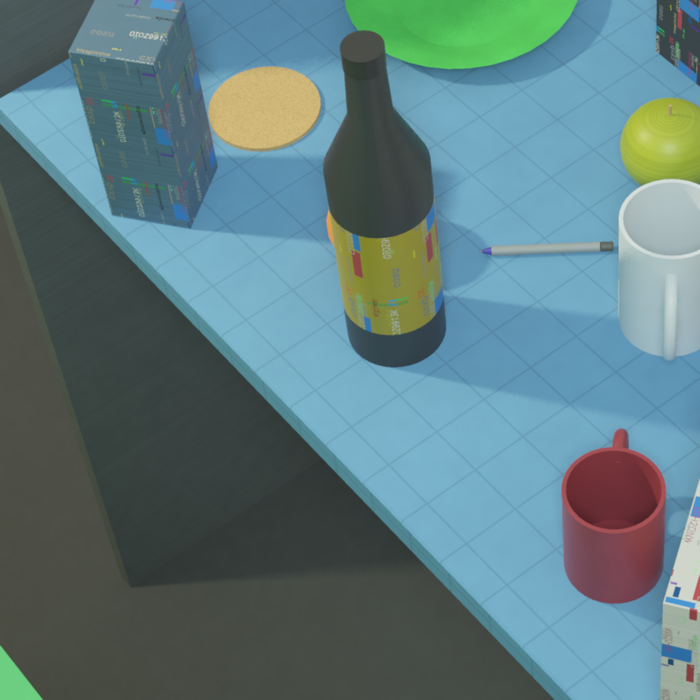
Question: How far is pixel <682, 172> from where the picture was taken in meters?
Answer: around 1.73 metres

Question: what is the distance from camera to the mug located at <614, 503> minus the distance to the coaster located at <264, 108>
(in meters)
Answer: around -0.30 metres

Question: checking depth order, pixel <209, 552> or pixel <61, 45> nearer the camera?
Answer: pixel <61, 45>

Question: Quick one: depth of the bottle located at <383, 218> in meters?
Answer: around 1.56 metres

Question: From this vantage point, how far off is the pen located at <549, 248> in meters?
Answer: around 1.75 metres

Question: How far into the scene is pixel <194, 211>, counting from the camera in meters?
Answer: around 1.81 metres

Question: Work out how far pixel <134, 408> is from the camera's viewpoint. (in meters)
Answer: around 2.34 metres

